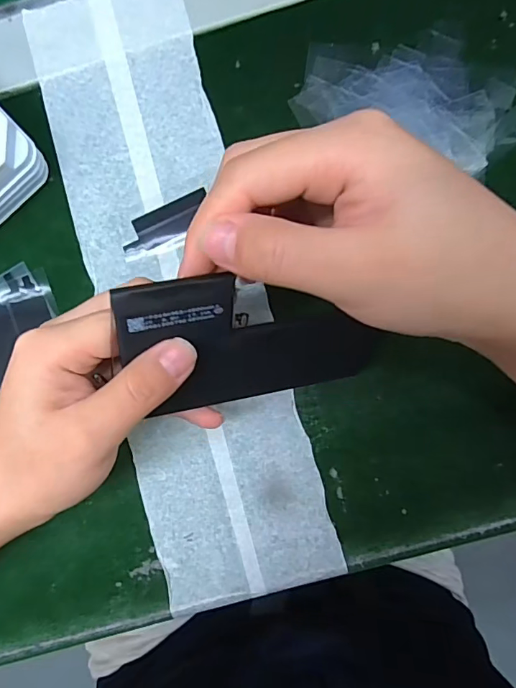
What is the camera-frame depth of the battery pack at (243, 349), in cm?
19.1
